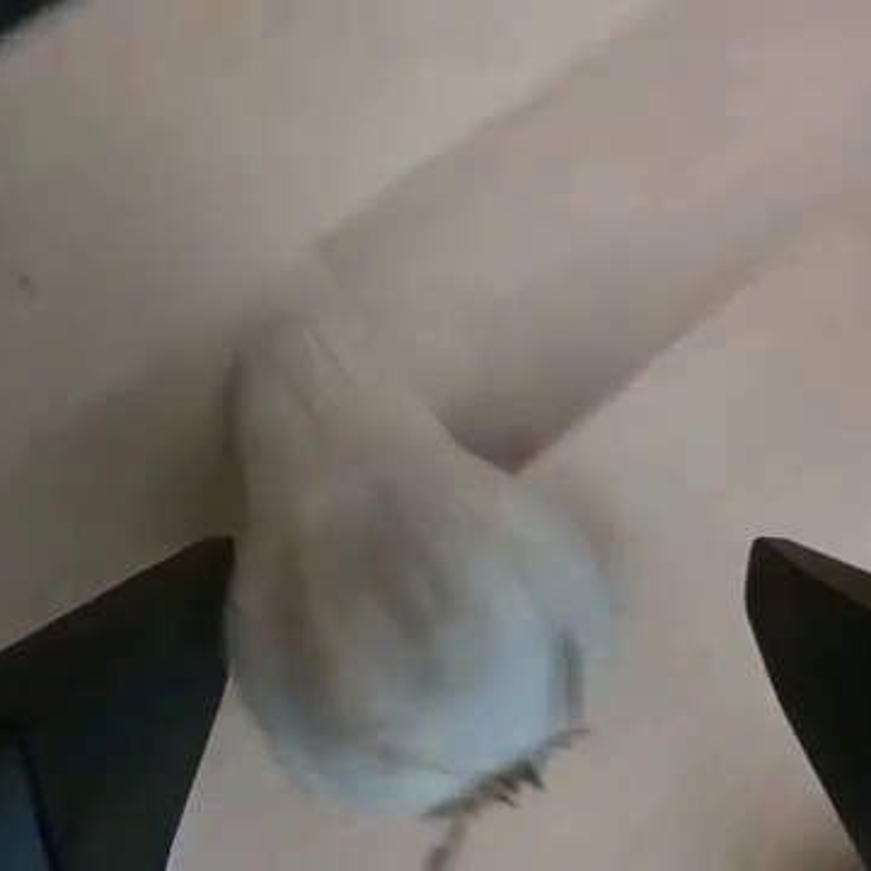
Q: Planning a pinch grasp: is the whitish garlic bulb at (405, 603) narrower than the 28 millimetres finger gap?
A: no
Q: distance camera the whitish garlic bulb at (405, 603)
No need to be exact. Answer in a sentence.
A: Measured from the camera, the whitish garlic bulb at (405, 603) is 95 millimetres away.
